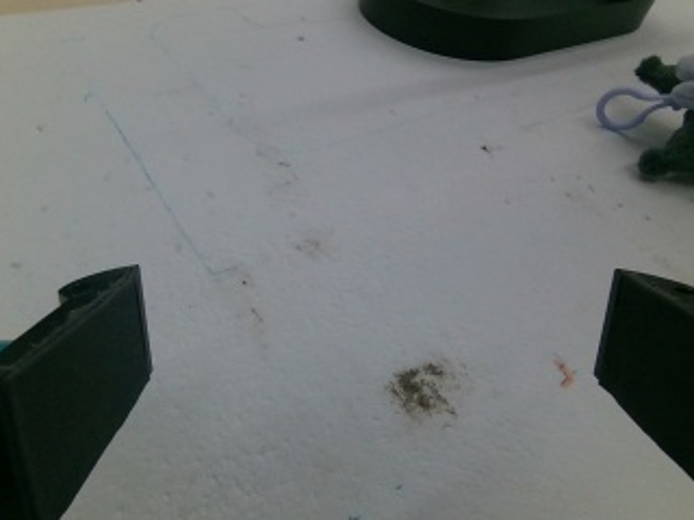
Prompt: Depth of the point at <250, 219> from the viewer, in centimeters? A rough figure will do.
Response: 21 centimeters

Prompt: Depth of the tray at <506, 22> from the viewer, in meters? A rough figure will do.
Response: 0.32 meters

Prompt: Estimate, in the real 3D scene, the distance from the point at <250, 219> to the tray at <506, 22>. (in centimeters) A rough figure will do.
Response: 24 centimeters

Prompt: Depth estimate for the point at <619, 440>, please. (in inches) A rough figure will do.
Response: 6 inches

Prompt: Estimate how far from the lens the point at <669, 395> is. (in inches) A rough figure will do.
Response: 3 inches

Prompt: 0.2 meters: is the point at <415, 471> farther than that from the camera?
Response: No

